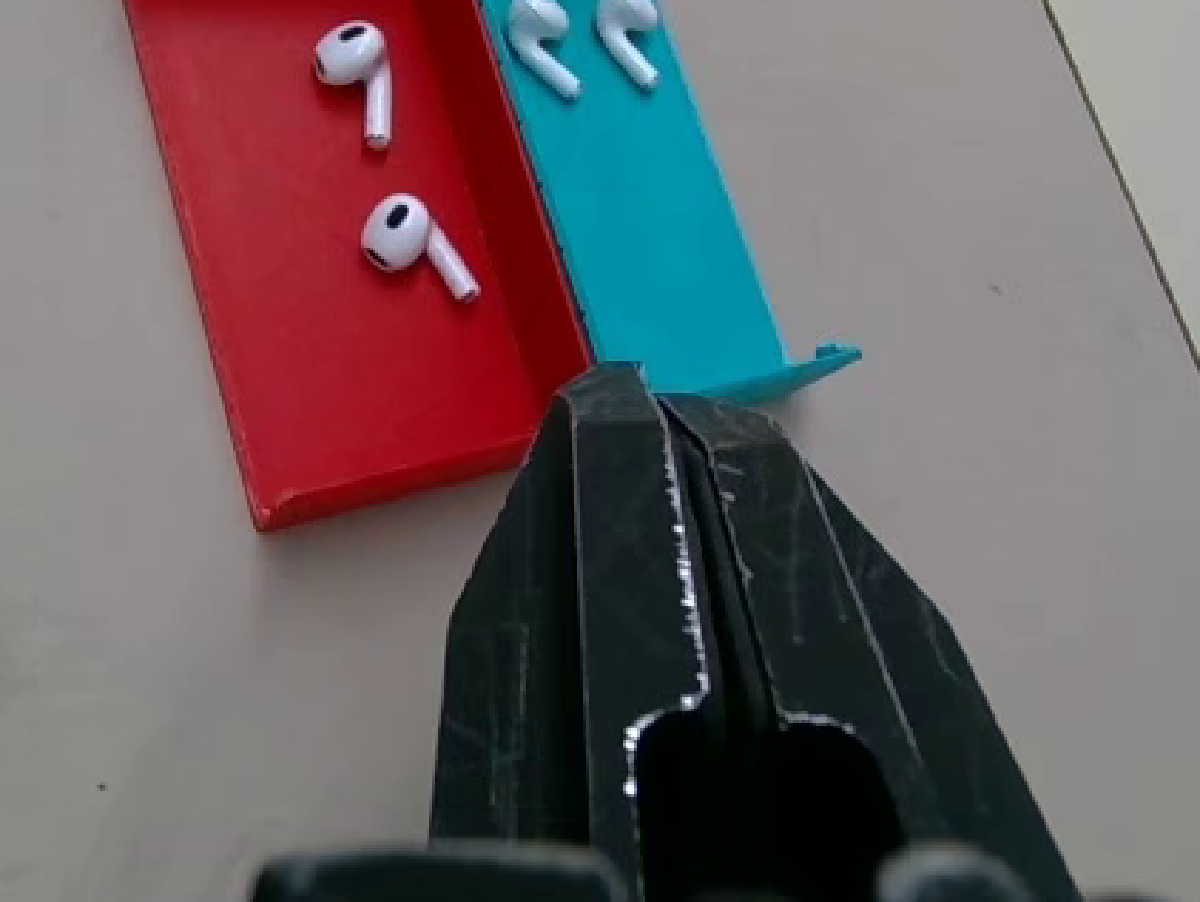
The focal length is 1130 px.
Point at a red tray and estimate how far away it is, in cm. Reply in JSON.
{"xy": [371, 391], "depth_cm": 25.3}
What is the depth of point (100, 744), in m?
0.21
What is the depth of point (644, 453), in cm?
7.7
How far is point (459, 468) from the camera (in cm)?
24.5
